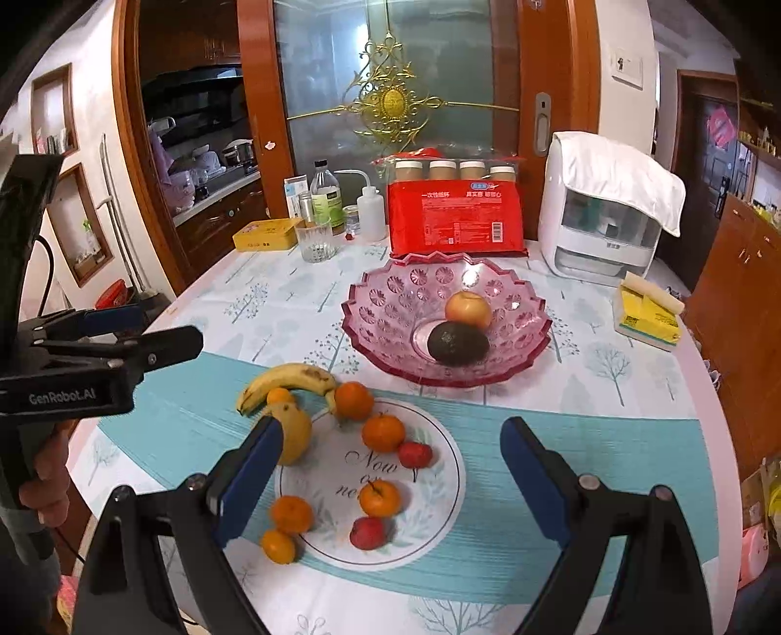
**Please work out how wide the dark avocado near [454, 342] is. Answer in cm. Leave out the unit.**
5.6

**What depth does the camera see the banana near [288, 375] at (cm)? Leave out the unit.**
36.0

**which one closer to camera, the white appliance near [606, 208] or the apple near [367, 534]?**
apple

